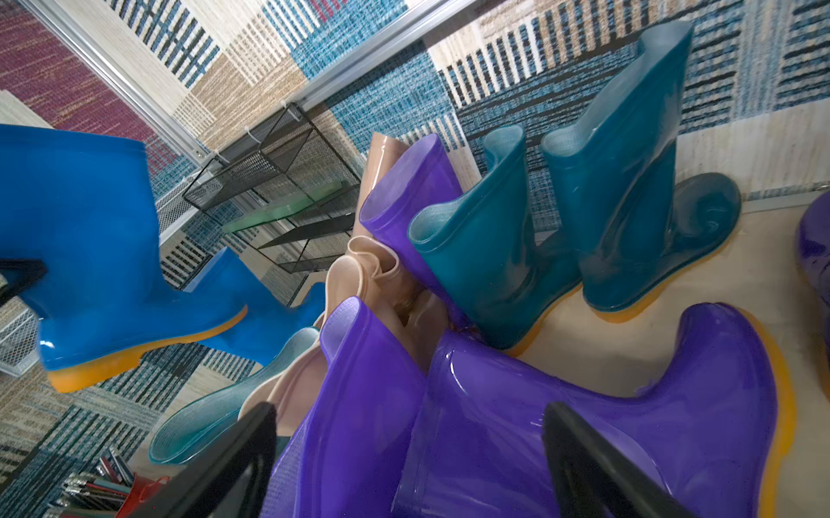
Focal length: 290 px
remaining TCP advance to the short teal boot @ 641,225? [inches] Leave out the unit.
9.3

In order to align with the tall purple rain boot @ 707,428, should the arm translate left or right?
right

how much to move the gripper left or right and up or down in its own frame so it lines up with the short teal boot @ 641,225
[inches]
9.8 right; 1.0 down

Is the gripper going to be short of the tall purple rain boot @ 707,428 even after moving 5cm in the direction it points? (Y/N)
Y

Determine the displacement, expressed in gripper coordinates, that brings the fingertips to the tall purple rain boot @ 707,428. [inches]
9.2 right; 5.1 down; 3.5 forward

